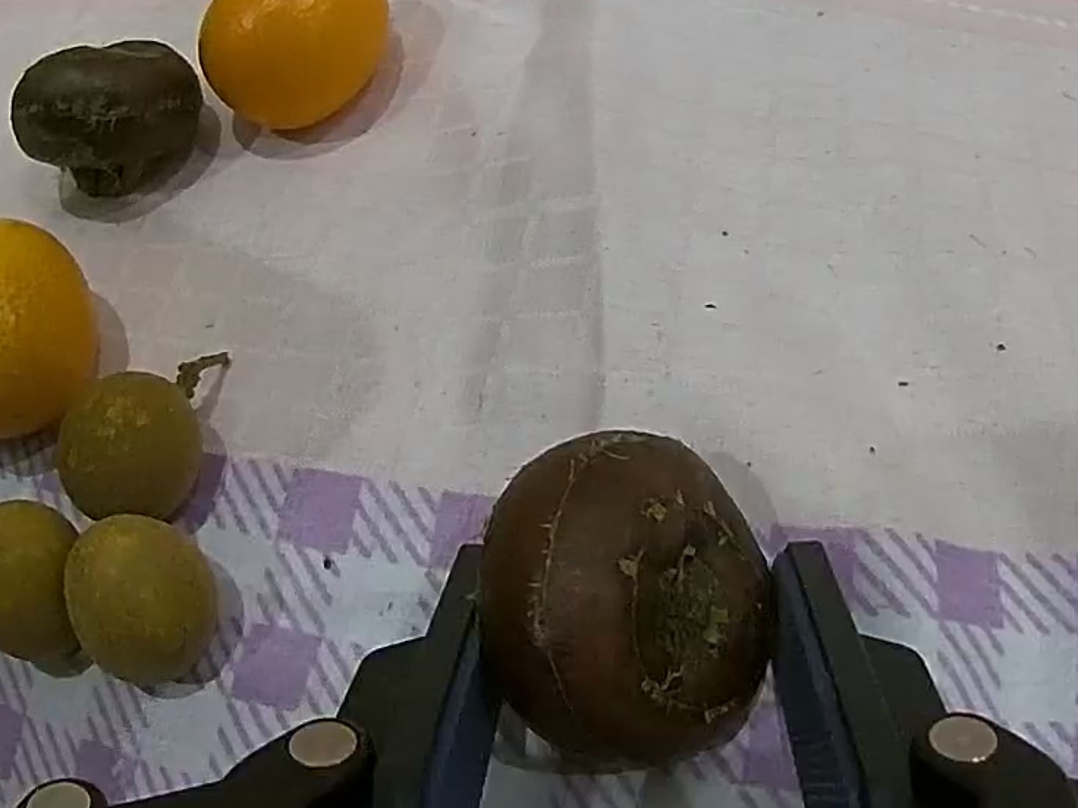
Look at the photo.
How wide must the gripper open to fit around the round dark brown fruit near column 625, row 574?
3.5 cm
